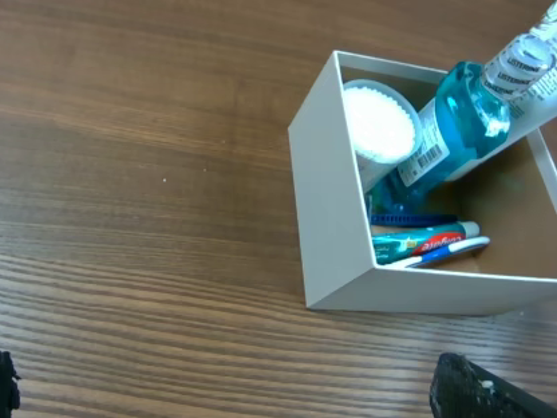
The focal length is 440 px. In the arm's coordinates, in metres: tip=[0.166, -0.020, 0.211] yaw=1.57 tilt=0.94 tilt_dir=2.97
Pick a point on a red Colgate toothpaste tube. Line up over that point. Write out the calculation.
Red Colgate toothpaste tube: at (395, 245)
Spot straight below the gripper: (146, 416)
Offset right in the image: about 0.199 m
Offset up in the image: about 0.137 m
Image right, in the arm's axes = (cos(yaw), sin(yaw)) = (cos(1.57), sin(1.57)) = (0.001, 1.000)
Image up, in the arm's axes = (-sin(yaw), cos(yaw)) = (-1.000, 0.001)
Move = offset right * image right + offset up * image up = 0.199 * (0.001, 1.000) + 0.137 * (-1.000, 0.001) = (-0.137, 0.199) m
Target = tip + move = (0.166, -0.020) + (-0.137, 0.199) = (0.029, 0.179) m
Distance to move = sqrt((-0.137)^2 + 0.199^2) = 0.242 m
Lined up before the move (within 0.02 m)? 0.242 >= 0.02, so no
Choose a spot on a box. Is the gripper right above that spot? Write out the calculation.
Box: at (536, 264)
Spot straight below the gripper: (146, 416)
Offset right in the image: about 0.299 m
Offset up in the image: about 0.115 m
Image right, in the arm's axes = (cos(yaw), sin(yaw)) = (cos(1.57), sin(1.57)) = (0.001, 1.000)
Image up, in the arm's axes = (-sin(yaw), cos(yaw)) = (-1.000, 0.001)
Move = offset right * image right + offset up * image up = 0.299 * (0.001, 1.000) + 0.115 * (-1.000, 0.001) = (-0.115, 0.299) m
Target = tip + move = (0.166, -0.020) + (-0.115, 0.299) = (0.051, 0.279) m
Distance to move = sqrt((-0.115)^2 + 0.299^2) = 0.320 m
Lined up (within 0.02 m)? 0.320 >= 0.02, so no
